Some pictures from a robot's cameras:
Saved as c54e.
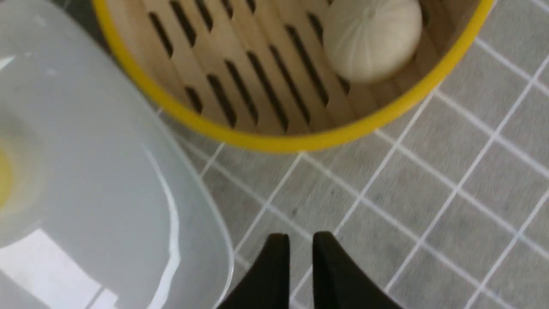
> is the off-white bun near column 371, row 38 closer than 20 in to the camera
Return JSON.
{"result": true}
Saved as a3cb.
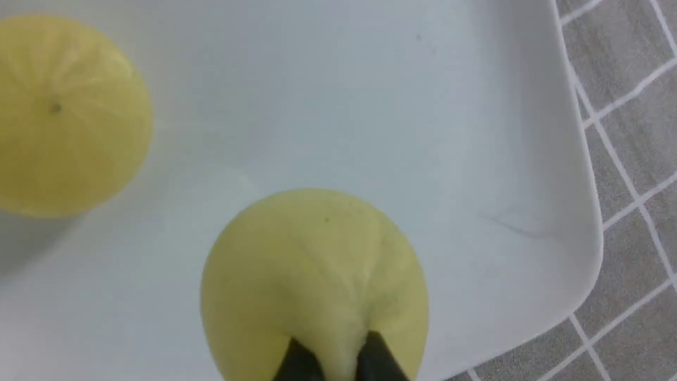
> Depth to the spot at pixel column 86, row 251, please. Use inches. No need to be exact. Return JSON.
{"result_in": 8}
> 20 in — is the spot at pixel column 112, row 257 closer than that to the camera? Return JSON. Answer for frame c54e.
{"result": true}
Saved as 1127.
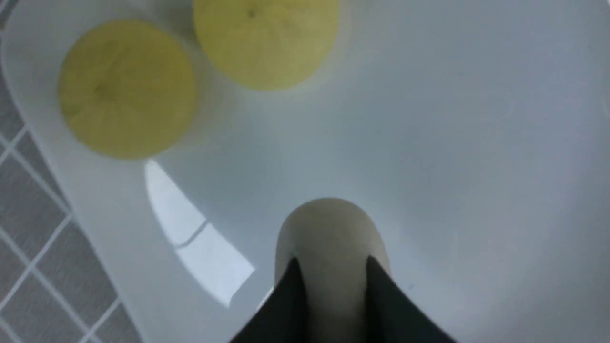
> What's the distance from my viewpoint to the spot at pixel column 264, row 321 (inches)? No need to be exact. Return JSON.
{"result_in": 3}
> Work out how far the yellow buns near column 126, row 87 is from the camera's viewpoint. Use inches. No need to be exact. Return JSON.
{"result_in": 7}
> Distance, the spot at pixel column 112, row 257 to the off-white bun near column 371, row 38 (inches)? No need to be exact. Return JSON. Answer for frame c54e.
{"result_in": 9}
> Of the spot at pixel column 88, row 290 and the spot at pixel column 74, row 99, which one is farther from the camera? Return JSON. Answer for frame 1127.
{"result": "spot at pixel column 88, row 290"}
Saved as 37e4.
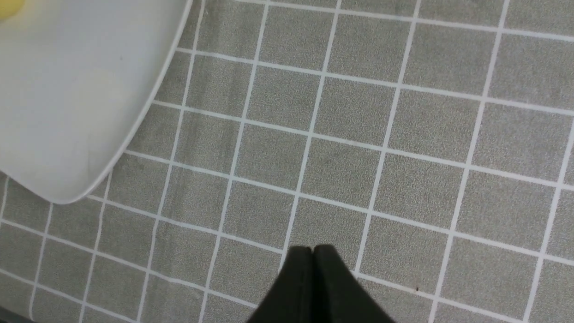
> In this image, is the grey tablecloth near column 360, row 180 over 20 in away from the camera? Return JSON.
{"result": false}
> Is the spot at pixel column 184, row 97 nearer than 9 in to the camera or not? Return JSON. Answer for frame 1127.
{"result": true}
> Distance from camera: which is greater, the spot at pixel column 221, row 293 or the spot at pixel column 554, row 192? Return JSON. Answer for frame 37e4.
{"result": "spot at pixel column 221, row 293"}
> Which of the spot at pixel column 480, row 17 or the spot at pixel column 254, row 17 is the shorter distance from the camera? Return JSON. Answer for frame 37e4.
{"result": "spot at pixel column 480, row 17"}
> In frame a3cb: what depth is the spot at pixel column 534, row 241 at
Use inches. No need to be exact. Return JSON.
{"result_in": 9}
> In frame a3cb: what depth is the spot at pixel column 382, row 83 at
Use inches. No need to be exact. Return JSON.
{"result_in": 9}
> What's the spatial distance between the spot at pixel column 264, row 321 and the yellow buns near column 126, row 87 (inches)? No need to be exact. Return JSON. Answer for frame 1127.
{"result_in": 5}
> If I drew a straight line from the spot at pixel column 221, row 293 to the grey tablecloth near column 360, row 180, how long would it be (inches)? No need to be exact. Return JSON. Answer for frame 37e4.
{"result_in": 5}
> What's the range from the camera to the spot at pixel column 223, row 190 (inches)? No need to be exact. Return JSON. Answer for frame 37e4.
{"result_in": 11}
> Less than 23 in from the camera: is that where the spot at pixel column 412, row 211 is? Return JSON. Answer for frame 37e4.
{"result": true}
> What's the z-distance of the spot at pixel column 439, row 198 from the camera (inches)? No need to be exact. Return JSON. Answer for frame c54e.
{"result_in": 10}
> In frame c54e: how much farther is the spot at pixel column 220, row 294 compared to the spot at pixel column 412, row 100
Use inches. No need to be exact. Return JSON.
{"result_in": 2}
